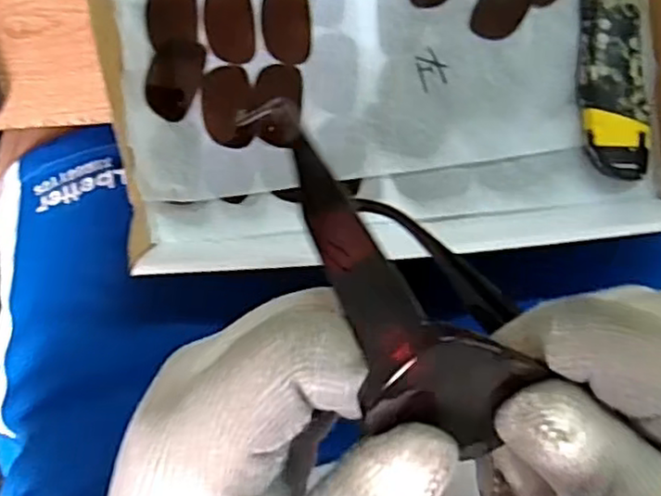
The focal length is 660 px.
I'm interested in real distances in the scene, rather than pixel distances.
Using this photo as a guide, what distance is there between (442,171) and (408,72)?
67 millimetres

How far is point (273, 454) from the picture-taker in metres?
0.167

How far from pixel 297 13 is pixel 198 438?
0.980 ft

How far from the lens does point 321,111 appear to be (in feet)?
1.319

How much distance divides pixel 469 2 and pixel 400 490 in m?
0.319

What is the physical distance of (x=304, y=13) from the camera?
0.392m

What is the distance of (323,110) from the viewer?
0.402 m

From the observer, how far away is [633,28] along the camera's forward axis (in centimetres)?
39.0

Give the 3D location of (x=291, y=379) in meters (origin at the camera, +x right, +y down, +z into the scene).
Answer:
(-0.009, 0.028, 0.158)

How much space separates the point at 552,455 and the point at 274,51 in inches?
11.57

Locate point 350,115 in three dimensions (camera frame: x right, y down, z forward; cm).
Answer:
(1.3, -8.6, 40.5)

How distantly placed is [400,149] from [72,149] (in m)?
0.215

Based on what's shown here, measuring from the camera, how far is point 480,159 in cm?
40.9

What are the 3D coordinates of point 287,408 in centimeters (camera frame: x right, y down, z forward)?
(-1.0, 3.5, 16.0)

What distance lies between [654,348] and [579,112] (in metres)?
0.271

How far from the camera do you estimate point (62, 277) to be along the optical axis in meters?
0.424

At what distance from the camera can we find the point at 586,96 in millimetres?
398

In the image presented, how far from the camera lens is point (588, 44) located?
0.394m
